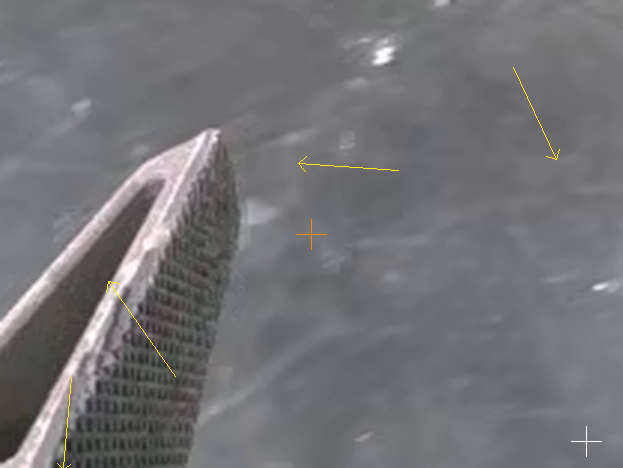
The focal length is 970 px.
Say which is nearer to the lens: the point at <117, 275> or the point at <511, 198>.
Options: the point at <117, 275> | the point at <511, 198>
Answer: the point at <117, 275>
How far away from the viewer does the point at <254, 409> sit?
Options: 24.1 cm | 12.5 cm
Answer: 24.1 cm
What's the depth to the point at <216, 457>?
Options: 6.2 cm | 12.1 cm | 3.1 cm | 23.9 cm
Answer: 23.9 cm
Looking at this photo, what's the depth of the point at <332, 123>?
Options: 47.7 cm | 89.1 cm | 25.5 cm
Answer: 25.5 cm
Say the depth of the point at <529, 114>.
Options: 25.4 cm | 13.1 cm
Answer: 25.4 cm
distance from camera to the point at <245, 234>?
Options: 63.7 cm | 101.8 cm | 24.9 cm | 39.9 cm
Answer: 24.9 cm
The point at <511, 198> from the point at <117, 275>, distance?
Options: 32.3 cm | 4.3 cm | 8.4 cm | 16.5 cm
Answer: 16.5 cm
